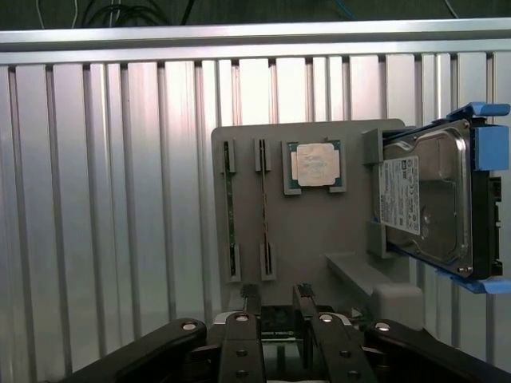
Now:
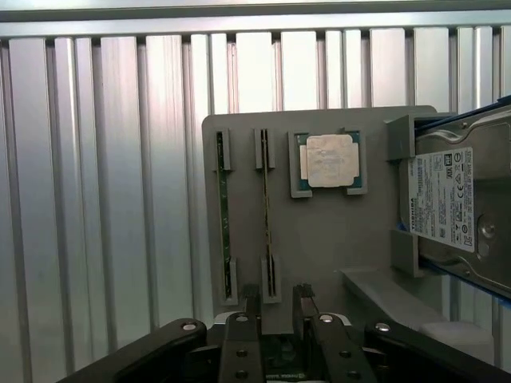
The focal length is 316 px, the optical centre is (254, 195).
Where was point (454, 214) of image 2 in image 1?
[408, 206]
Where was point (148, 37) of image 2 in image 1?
[166, 63]
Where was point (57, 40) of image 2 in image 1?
[92, 65]
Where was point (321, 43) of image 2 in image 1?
[309, 67]
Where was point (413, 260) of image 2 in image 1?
[381, 245]
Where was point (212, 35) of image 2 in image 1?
[219, 61]
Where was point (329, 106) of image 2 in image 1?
[316, 119]
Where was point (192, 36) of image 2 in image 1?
[203, 61]
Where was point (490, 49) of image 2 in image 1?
[449, 71]
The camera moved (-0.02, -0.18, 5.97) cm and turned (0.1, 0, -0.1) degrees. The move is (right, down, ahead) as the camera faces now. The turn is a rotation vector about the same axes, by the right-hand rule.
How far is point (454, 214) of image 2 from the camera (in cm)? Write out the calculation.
Same point in image 1: (408, 206)
Lens distortion: small
Without the rotation = (408, 206) rotated by (-0.1, 0, 0.1) degrees = (408, 207)
Parallax in x = 408 - 454 = -46 px
Pixels from centre = 408 - 254 = 154 px
Depth = (focal length · move right - pixels from centre · move ahead) / parallax = (316 · (-0.02) - 154 · 5.97) / (-46) = (-6.32 - 919.38) / (-46) = -925.7 / (-46) = 20.1 cm
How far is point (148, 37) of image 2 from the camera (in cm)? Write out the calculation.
Same point in image 1: (166, 63)
Lens distortion: small
Without the rotation = (166, 63) rotated by (-0.1, 0, 0.1) degrees = (166, 63)
Parallax in y = 63 - 37 = 26 px
Pixels from centre = 63 - 195 = -132 px
Depth = (focal length · move down - pixels from centre · move ahead) / parallax = (316 · (-0.18) - (-132) · 5.97) / 26 = (-56.88 - (-788.04)) / 26 = 731.16 / 26 = 28.1 cm
